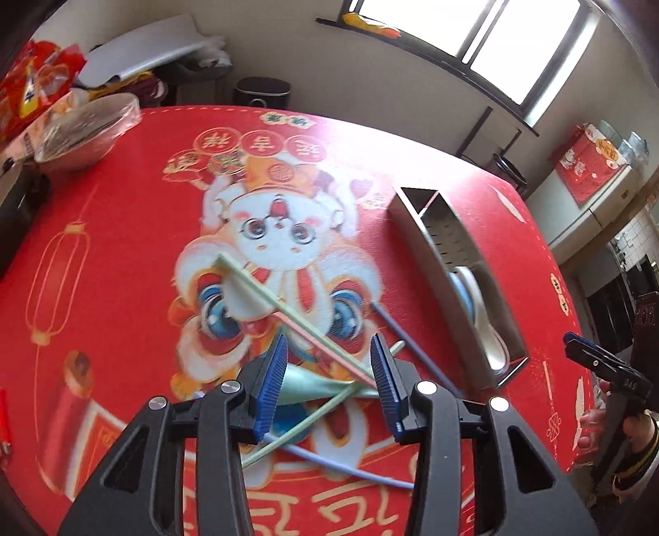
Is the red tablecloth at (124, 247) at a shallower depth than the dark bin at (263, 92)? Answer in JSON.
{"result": true}

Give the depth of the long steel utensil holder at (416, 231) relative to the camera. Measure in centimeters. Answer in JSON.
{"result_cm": 29.4}

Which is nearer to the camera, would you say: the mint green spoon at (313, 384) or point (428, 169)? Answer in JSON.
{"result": "mint green spoon at (313, 384)"}

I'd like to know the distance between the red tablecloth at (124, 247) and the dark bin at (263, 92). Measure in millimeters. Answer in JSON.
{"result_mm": 856}

